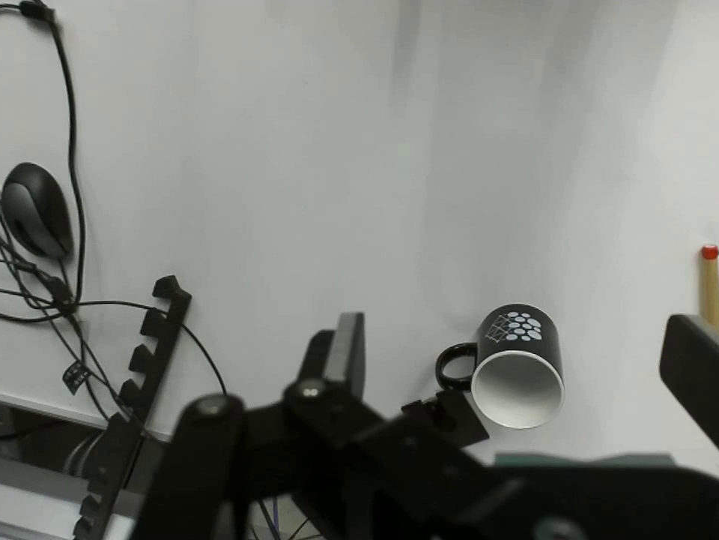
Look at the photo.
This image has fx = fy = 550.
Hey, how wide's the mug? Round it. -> About 4 inches
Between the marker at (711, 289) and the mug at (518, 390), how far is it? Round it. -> About 8 inches
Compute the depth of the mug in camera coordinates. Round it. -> About 20 inches
